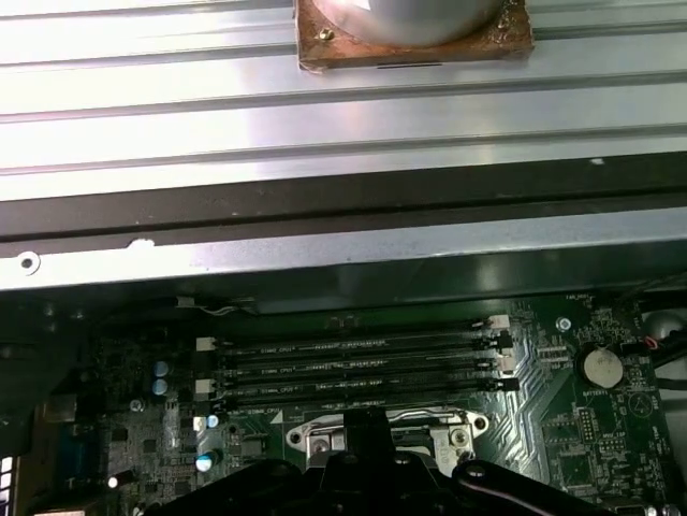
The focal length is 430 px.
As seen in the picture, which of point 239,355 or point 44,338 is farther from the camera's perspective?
point 239,355

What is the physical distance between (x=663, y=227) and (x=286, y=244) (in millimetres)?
76

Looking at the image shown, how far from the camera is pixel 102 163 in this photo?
0.275 m

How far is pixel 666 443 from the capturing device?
21.4 centimetres

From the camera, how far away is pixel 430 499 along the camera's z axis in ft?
0.298

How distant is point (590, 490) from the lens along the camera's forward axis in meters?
0.209

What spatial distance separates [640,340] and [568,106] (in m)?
0.154

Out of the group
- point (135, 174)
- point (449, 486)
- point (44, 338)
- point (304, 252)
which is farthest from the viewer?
point (135, 174)

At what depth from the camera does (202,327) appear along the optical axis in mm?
230

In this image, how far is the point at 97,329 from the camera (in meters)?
0.230

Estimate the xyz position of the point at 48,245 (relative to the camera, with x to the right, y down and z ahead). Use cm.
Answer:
(-5.9, -0.3, 8.5)

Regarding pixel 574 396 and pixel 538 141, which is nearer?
pixel 574 396

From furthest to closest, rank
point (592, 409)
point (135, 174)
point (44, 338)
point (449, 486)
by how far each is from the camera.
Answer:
point (135, 174) → point (592, 409) → point (44, 338) → point (449, 486)

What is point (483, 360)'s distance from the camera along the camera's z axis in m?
0.219

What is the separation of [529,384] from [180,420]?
18.2 centimetres

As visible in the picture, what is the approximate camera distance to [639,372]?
0.222m

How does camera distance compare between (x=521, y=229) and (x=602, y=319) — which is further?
(x=602, y=319)

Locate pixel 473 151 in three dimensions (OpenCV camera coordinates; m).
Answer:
(0.085, -0.072, 0.274)

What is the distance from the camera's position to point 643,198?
0.086 metres

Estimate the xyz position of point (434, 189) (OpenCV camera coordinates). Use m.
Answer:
(0.019, -0.015, 0.085)

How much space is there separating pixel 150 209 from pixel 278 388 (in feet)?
0.511
